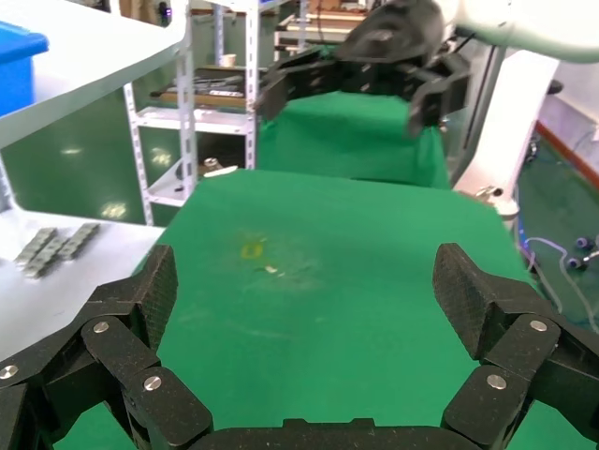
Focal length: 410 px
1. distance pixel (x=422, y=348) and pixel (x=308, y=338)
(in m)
0.142
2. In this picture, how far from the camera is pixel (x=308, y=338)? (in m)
0.510
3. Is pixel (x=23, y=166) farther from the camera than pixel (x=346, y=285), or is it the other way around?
pixel (x=23, y=166)
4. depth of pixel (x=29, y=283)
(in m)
0.700
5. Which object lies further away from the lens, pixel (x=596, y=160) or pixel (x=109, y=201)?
pixel (x=596, y=160)
